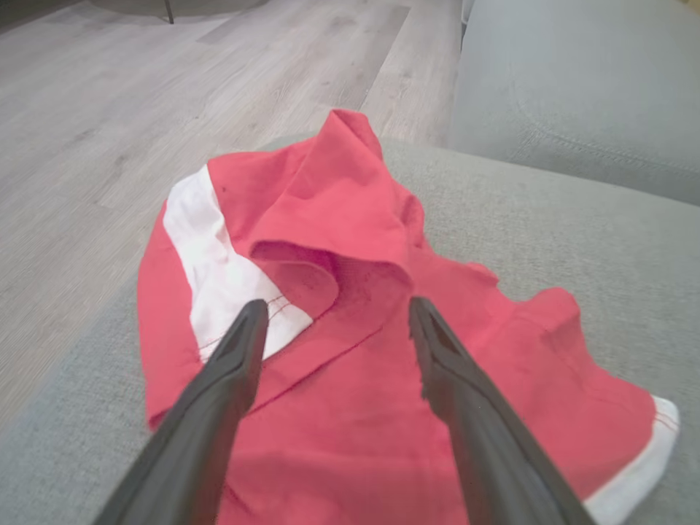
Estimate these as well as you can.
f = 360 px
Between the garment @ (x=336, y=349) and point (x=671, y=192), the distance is 46.8cm.
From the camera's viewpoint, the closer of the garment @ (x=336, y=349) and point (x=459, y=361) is point (x=459, y=361).
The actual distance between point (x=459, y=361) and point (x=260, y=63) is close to 144.3cm.
